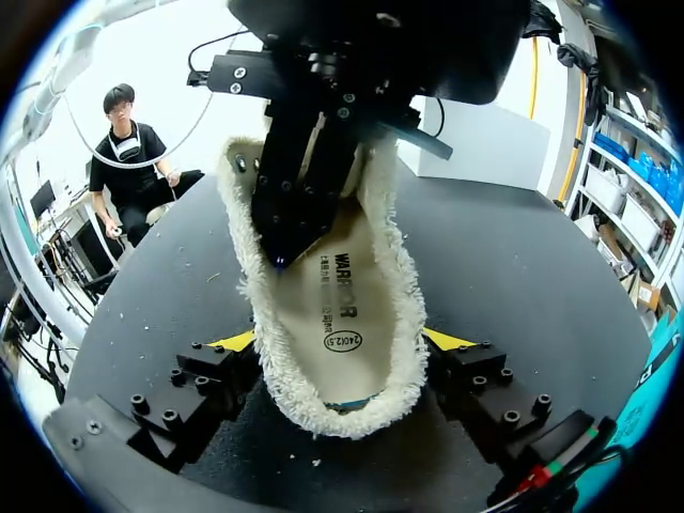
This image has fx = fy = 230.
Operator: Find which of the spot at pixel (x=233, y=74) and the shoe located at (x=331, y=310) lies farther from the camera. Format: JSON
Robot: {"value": "shoe located at (x=331, y=310)"}
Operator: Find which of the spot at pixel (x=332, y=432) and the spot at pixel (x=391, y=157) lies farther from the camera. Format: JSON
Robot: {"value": "spot at pixel (x=391, y=157)"}
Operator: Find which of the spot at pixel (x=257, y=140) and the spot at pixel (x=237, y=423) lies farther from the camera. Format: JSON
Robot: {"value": "spot at pixel (x=257, y=140)"}
